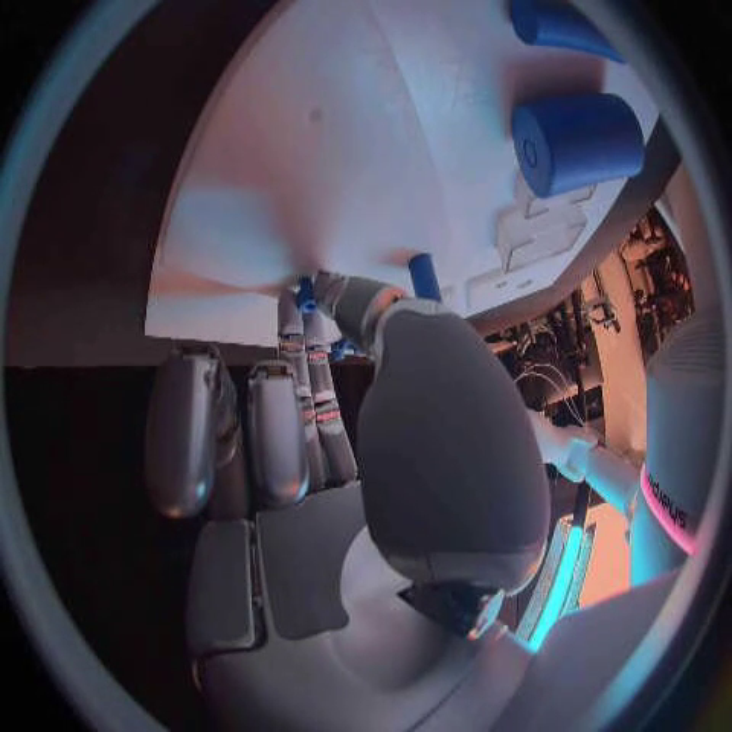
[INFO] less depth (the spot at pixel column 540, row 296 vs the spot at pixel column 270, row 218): The spot at pixel column 270, row 218
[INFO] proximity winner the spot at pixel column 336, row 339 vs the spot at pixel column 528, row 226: The spot at pixel column 528, row 226
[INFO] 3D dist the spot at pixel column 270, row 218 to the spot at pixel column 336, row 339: 20cm
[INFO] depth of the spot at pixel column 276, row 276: 11cm
